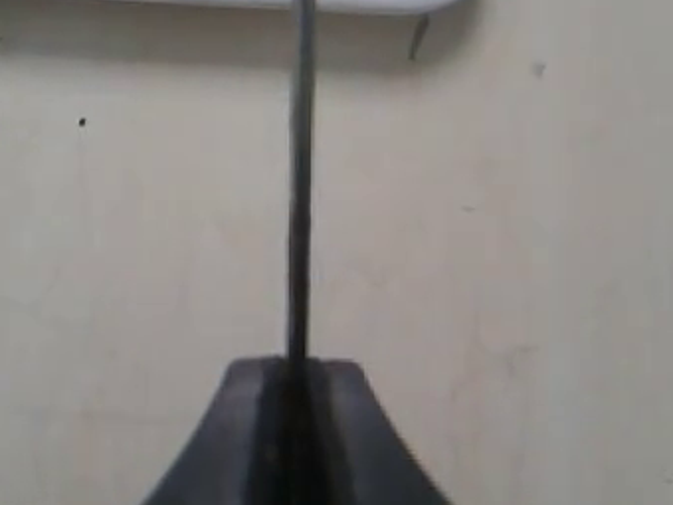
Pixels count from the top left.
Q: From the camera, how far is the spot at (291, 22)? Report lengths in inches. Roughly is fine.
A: roughly 9 in
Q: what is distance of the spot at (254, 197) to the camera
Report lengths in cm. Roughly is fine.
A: roughly 22 cm
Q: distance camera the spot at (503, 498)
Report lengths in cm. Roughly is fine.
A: roughly 21 cm
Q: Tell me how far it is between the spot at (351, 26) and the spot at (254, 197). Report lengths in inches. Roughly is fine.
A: roughly 2 in
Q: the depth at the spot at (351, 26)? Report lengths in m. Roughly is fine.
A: roughly 0.24 m
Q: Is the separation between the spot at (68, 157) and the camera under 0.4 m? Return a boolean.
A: true
